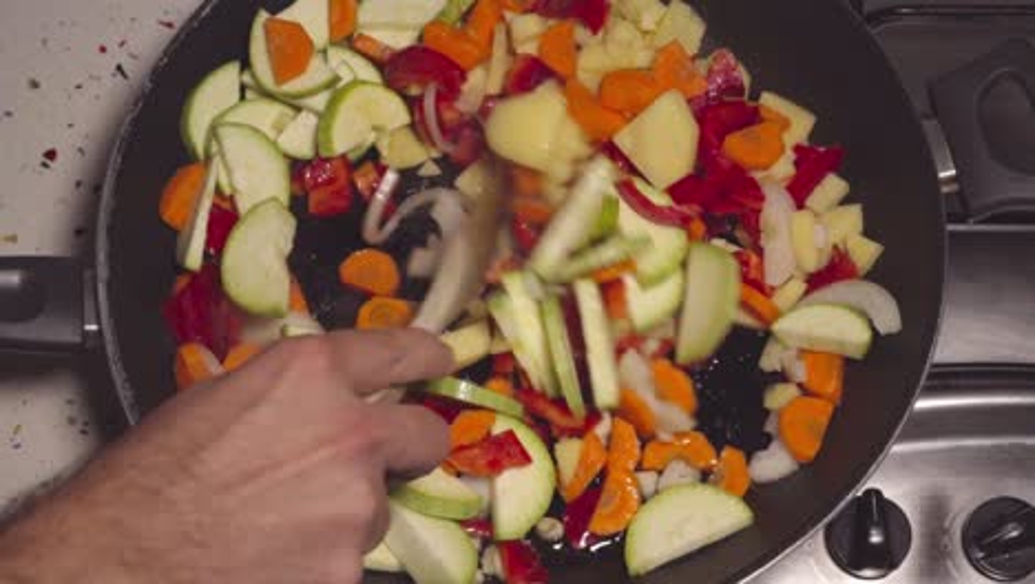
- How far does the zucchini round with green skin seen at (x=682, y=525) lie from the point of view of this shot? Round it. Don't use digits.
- sixty-five centimetres
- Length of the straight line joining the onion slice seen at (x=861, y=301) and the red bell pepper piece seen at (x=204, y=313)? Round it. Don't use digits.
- twenty-three centimetres
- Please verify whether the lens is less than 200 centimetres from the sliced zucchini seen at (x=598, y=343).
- yes
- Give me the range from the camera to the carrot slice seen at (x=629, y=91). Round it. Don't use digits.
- sixty-nine centimetres
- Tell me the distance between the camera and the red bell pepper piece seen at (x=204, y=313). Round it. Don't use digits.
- sixty-eight centimetres
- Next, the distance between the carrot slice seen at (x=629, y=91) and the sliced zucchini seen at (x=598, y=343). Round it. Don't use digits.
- ten centimetres
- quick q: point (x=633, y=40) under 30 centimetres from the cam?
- no
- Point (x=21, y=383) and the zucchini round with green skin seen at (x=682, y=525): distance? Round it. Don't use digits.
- twenty-five centimetres
